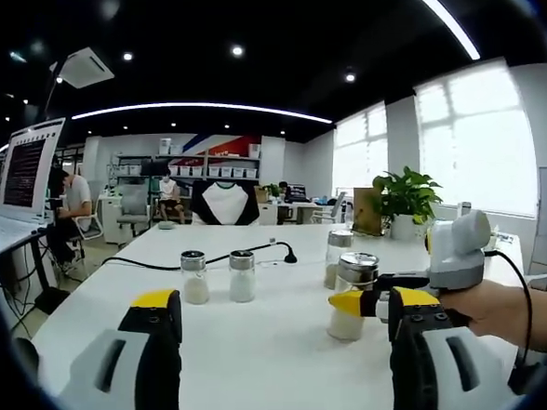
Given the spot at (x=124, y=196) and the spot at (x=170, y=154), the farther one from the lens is the spot at (x=170, y=154).
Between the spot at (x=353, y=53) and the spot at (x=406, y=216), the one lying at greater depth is the spot at (x=353, y=53).
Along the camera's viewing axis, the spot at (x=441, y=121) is 1.60 metres out.
